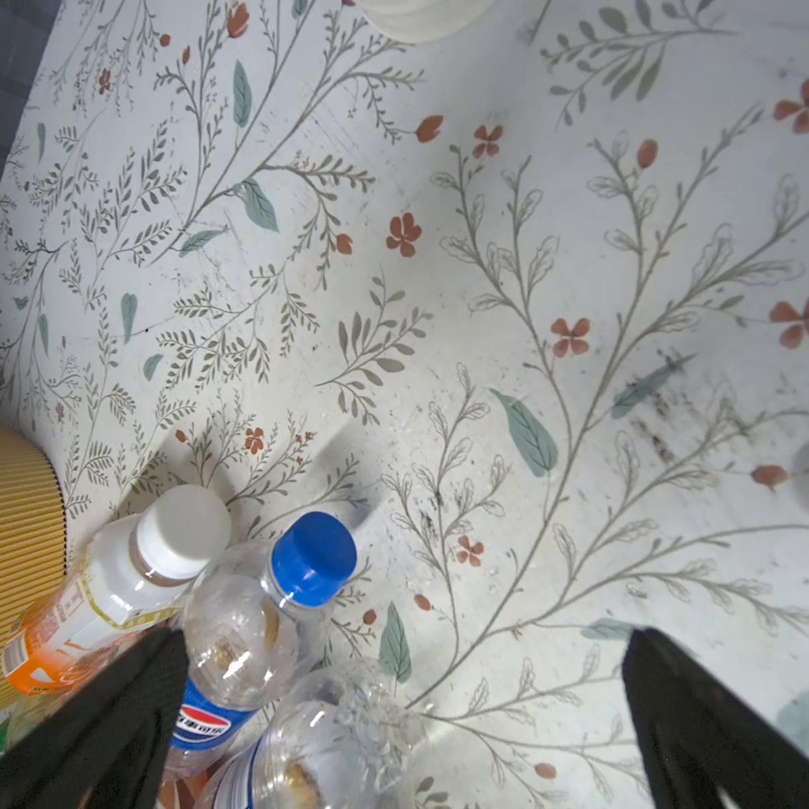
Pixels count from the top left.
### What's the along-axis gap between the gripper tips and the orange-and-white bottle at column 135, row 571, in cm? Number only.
9.8

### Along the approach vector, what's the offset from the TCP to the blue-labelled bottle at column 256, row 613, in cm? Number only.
6.7

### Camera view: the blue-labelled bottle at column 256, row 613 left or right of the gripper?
left

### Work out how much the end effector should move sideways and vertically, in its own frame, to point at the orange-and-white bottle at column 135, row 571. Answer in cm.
left: 12.7; down: 8.1

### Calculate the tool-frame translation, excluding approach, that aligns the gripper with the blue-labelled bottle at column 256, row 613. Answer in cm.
left: 5.9; down: 7.0

